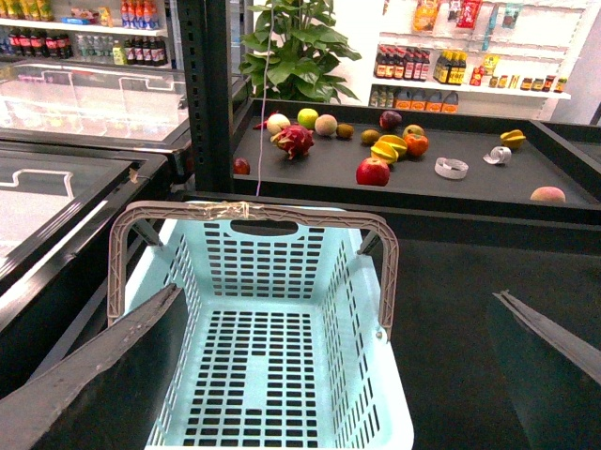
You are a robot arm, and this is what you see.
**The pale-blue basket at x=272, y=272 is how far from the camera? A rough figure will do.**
65 cm.

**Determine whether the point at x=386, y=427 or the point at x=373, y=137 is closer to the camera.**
The point at x=386, y=427.

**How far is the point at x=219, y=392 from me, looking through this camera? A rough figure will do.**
54 cm.

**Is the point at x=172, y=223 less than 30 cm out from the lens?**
No.

